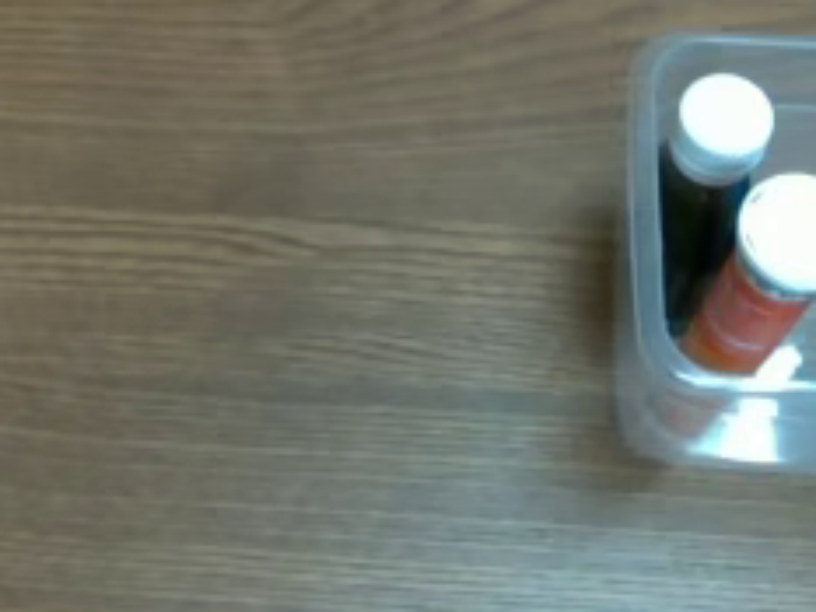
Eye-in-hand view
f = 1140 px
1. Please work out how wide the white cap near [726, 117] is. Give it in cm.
2.9
